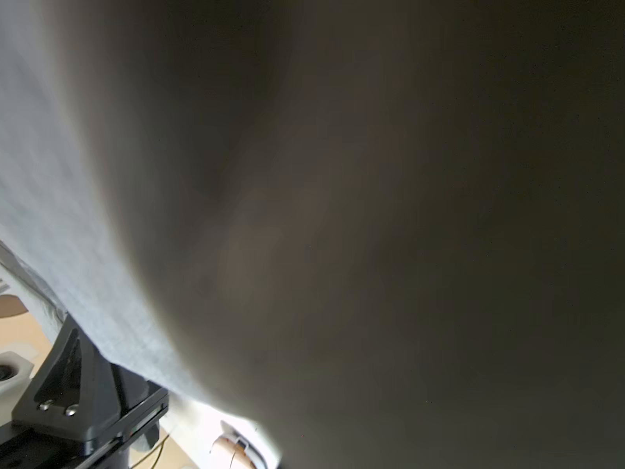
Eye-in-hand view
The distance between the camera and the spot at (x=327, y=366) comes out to nine centimetres.
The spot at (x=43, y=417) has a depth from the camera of twenty centimetres.
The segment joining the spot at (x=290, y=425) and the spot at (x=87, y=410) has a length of eighteen centimetres.
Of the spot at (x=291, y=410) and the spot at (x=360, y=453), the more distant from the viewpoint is the spot at (x=291, y=410).
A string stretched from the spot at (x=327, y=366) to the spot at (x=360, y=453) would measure three centimetres.
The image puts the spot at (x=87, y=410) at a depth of nineteen centimetres.
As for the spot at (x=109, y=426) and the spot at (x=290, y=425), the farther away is the spot at (x=109, y=426).
